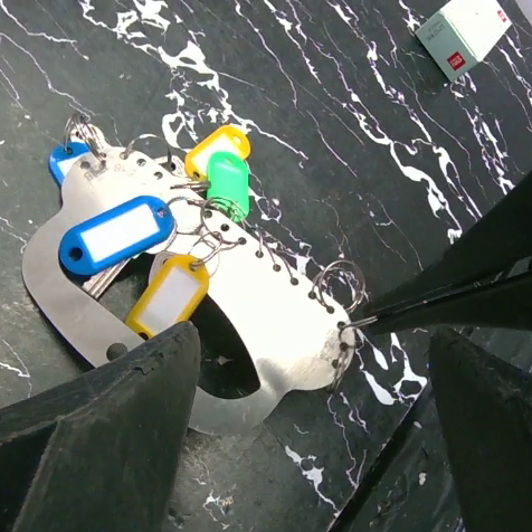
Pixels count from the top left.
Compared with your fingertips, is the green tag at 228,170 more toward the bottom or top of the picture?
The green tag at 228,170 is nearer the top of the picture than the fingertips.
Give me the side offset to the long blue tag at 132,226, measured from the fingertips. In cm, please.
I'd say 7.6 centimeters to the left.
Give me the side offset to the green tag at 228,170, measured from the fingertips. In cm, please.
I'd say 4.5 centimeters to the left.
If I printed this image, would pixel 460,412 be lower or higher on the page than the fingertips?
Pixel 460,412 is lower in the image.
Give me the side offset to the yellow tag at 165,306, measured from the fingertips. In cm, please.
I'd say 6.1 centimeters to the left.
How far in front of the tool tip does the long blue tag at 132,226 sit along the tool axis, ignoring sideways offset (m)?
It's 0.063 meters.
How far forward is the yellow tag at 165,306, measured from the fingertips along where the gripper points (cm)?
3.5 centimeters.
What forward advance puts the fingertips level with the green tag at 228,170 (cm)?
Close to 11.8 centimeters.
